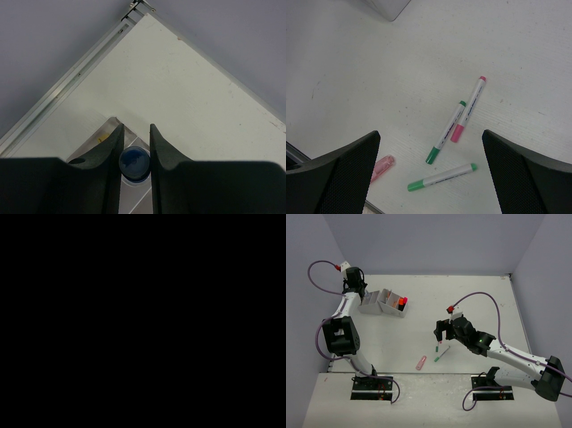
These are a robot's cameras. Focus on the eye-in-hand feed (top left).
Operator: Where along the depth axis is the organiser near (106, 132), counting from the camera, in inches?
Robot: Its depth is about 11.4 inches.
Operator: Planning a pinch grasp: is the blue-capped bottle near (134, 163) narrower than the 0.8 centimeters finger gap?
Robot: no
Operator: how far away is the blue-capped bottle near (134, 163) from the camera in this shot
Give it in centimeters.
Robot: It's about 10.7 centimeters away.
